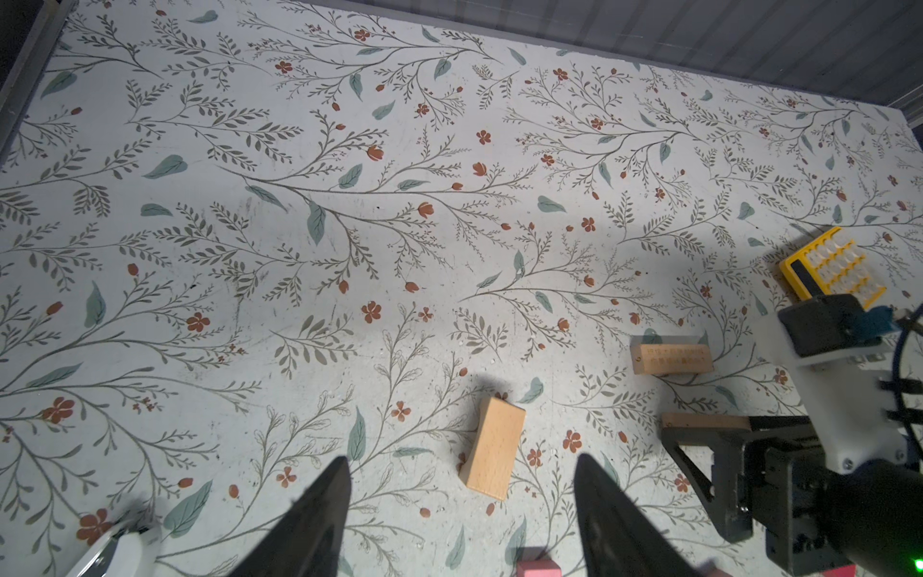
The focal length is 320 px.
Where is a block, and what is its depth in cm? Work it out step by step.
Position in the image: (485, 473)
Opposite edges: (474, 441), (515, 454)
Size in the image = sqrt((515 - 474)^2 + (454 - 441)^2) = 43 px
Real size ≈ 3.1 cm
Distance = focal length * real size / size in the image = 320 * 3.1 / 43 = 23.1 cm
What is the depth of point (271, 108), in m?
0.313
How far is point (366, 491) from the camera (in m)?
0.236
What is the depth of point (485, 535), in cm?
24.3
